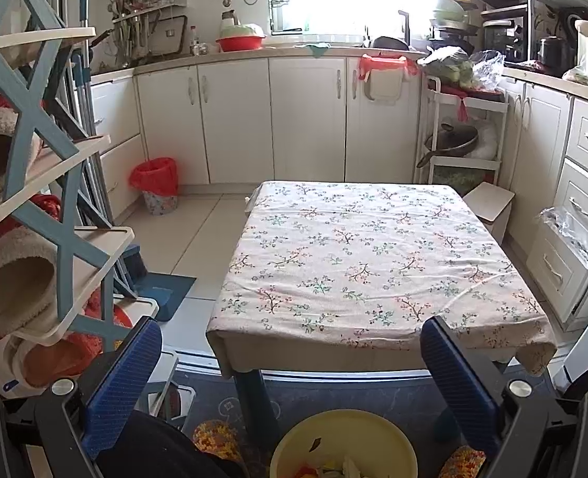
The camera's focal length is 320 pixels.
### I'd like the distance from the camera to pixel (229, 445). Use centimeters. Answer in JSON.
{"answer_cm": 57.9}

### depth of pixel (412, 328)
Use centimeters. Answer in JSON.
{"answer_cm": 39.5}

### Give me the range from the camera to pixel (420, 408). Use centimeters. Answer in JSON.
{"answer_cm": 69.7}

### ok so pixel (494, 73) and pixel (428, 429), which one is further away from the camera in this shot
Answer in JSON.
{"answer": "pixel (494, 73)"}

### What distance separates pixel (331, 54) from the camera? Use centimeters. Answer in JSON.
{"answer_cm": 133.1}

### Find the depth of pixel (133, 256). Use centimeters. Answer in JSON.
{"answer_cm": 95.6}

### Could you work out the distance between pixel (229, 445) and pixel (428, 429)? Use centimeters. Answer in JSON.
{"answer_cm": 46.9}

